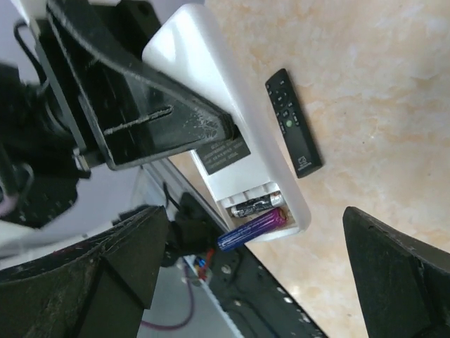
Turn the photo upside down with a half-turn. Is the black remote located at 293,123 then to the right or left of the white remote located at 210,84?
left
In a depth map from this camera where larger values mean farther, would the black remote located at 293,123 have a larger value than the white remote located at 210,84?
yes
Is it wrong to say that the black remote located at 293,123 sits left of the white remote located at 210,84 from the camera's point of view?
yes
